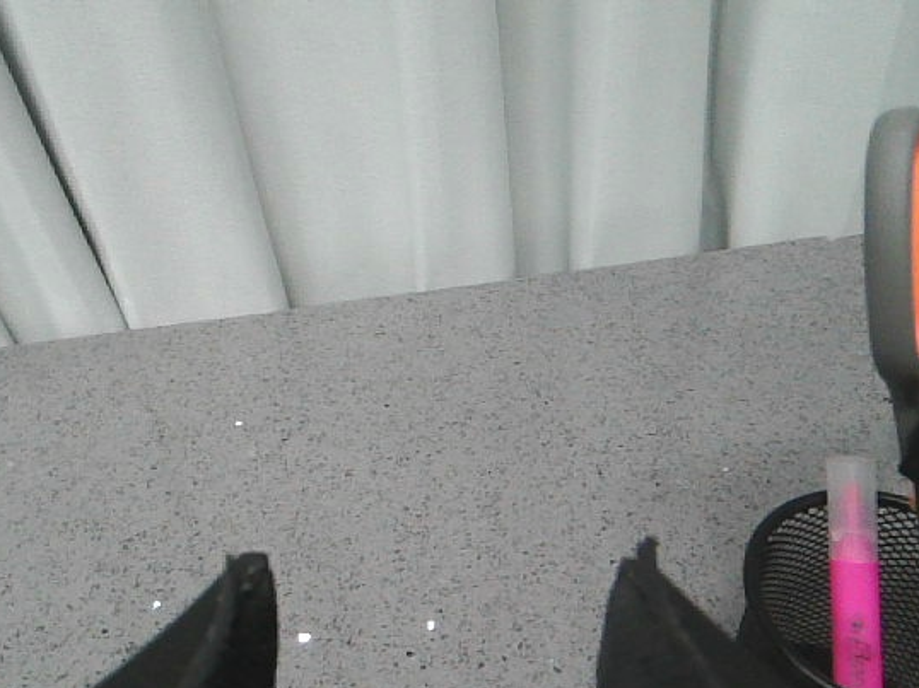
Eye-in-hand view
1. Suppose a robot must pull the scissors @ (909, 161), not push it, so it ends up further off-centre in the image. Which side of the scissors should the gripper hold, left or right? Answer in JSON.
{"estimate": "right"}
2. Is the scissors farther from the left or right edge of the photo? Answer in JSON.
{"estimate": "left"}
